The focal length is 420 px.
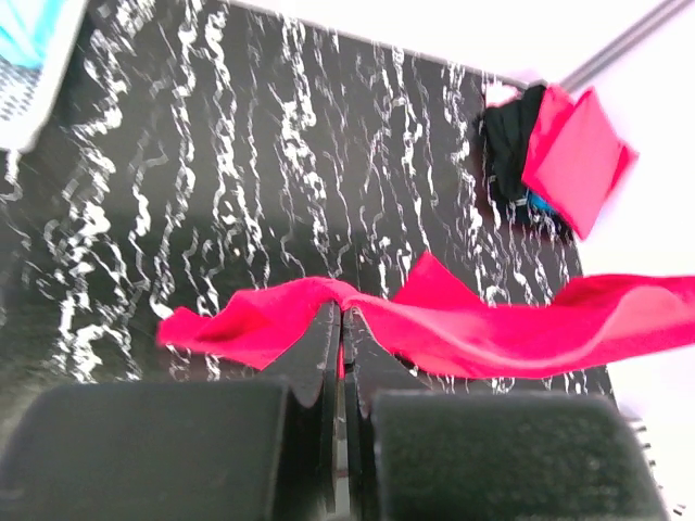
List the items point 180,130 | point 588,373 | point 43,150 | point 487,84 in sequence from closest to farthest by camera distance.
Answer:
point 43,150 < point 180,130 < point 588,373 < point 487,84

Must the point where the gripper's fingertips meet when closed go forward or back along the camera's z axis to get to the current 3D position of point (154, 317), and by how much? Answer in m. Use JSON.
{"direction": "forward", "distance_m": 0.360}

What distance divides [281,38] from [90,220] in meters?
0.441

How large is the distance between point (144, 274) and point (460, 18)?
0.706m

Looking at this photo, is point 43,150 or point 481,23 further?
point 481,23

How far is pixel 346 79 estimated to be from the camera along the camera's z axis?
75.2 cm

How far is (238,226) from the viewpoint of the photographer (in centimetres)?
58.8

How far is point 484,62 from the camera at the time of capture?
35.22 inches

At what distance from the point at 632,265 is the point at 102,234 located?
0.915 m

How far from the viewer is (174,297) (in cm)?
52.5

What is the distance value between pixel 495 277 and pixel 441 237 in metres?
0.127

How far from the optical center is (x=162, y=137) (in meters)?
0.580

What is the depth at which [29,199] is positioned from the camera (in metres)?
0.491

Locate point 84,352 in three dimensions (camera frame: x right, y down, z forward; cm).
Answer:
(-29.6, 9.8, 46.9)

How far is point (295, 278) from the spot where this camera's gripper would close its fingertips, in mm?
456

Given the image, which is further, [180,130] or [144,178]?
[180,130]

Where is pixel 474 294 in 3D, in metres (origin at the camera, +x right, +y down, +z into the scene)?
(0.213, 0.051, 0.722)

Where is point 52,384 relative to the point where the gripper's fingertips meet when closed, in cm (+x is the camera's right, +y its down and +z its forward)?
(-31.6, 11.0, 29.9)

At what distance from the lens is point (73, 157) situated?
0.525 metres

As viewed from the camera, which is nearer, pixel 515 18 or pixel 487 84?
pixel 515 18

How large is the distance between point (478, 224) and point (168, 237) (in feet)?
1.727

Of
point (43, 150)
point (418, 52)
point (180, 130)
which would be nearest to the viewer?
point (43, 150)

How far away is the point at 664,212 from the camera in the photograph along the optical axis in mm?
780

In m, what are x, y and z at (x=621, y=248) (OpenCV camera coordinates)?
(0.551, -0.033, 0.847)

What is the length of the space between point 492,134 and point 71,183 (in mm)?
736

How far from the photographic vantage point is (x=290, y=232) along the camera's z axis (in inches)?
24.29

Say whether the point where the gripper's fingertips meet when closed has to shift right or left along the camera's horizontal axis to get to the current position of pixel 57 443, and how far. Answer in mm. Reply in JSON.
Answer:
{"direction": "left", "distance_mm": 20}
